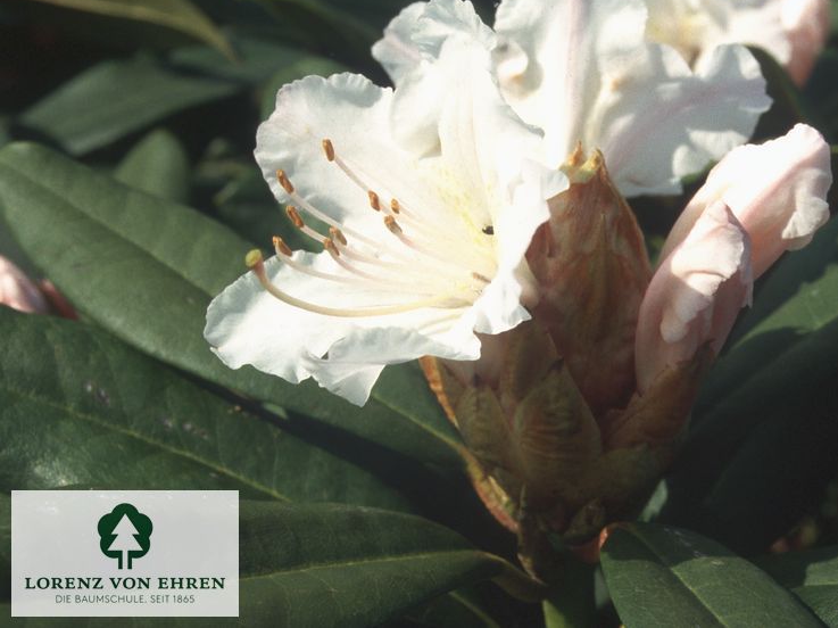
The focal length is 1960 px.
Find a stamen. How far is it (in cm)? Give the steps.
Position in the image: (330, 310)
Edges: (248, 265), (448, 300)
Apparent size = √((448 − 248)² + (300 − 265)²) = 203 px
Actual size ≈ 3.3 cm
Depth = focal length × actual size ÷ apparent size = 1960 × 3.3 ÷ 203 = 31.9 cm
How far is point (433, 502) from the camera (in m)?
0.361
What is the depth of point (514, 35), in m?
0.332
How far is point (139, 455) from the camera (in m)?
0.333
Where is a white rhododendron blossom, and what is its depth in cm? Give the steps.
Position in the image: (586, 64)
Edges: (415, 5), (754, 123)
Apparent size = √((754 − 415)² + (123 − 5)²) = 359 px
Actual size ≈ 6.1 cm
Depth = focal length × actual size ÷ apparent size = 1960 × 6.1 ÷ 359 = 33.3 cm
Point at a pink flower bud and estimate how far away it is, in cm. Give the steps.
Position in the image: (693, 295)
Edges: (639, 390), (735, 215)
Apparent size = √((735 − 639)² + (390 − 215)²) = 200 px
Actual size ≈ 3.2 cm
Depth = focal length × actual size ÷ apparent size = 1960 × 3.2 ÷ 200 = 31.4 cm
